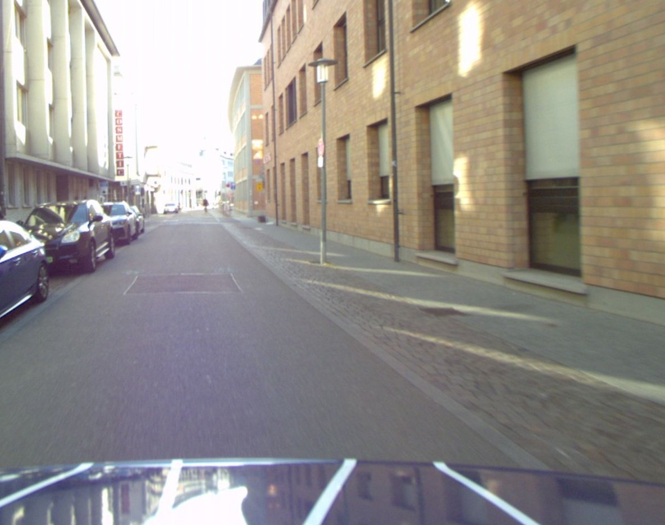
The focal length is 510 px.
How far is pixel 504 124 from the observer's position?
910 cm

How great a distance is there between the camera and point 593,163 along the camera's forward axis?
7.54 meters

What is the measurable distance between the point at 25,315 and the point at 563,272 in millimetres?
8139

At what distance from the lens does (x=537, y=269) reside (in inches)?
376

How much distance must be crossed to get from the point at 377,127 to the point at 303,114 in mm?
9652

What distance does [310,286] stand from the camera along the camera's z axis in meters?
10.3

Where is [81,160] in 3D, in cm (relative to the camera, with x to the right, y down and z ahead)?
(-1253, -501, 2308)

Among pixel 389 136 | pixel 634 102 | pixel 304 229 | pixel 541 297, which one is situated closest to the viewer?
pixel 634 102

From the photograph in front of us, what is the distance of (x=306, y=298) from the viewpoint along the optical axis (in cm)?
893

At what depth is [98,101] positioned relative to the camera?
2615 cm

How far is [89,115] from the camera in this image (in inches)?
1027

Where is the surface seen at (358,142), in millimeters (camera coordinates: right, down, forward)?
(585, -3475, 15350)

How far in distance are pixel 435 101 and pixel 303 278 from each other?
4.44 m

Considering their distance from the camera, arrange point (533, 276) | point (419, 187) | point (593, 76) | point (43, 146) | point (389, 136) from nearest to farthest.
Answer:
1. point (593, 76)
2. point (533, 276)
3. point (419, 187)
4. point (389, 136)
5. point (43, 146)

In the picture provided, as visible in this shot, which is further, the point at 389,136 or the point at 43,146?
the point at 43,146

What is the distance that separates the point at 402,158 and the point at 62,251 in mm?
7949

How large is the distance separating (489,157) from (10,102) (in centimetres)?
1251

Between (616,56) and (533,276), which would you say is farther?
(533,276)

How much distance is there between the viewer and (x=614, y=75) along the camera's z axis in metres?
7.19

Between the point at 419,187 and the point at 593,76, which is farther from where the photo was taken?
the point at 419,187

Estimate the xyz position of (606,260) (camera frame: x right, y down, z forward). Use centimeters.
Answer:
(313, -9, 761)

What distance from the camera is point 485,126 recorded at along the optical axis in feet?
31.3

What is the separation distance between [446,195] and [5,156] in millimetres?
11849
